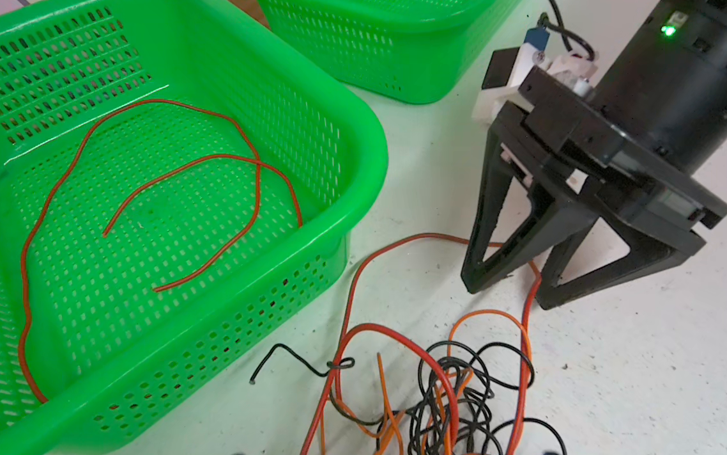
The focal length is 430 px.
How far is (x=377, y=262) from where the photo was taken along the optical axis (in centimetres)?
30.7

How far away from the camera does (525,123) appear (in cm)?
19.5

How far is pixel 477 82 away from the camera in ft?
1.380

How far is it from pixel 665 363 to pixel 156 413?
0.291 m

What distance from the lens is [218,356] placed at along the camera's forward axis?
0.243 meters

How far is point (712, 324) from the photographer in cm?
24.8

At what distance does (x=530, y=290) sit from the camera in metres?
0.274

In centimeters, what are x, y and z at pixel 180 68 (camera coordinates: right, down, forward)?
(-18.5, -15.2, 45.6)

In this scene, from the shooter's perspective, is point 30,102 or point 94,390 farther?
point 30,102

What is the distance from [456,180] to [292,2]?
19.4 cm

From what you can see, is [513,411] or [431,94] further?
[431,94]

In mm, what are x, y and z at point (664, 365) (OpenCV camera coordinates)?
(177, 76, 238)

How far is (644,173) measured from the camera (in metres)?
0.162

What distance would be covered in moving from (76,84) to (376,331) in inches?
14.45

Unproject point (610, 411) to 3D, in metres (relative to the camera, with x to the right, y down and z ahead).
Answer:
(0.138, 0.095, 0.227)

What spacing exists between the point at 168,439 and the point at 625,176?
0.269 metres

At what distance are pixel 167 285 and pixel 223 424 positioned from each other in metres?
0.105

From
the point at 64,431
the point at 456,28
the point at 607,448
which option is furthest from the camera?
the point at 456,28

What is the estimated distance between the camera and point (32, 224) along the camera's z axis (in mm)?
368

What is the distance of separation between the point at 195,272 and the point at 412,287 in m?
0.155

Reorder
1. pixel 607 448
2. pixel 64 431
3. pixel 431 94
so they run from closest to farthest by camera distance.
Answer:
pixel 64 431 < pixel 607 448 < pixel 431 94

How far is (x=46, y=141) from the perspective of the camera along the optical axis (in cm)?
42.3

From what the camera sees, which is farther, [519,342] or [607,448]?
[519,342]
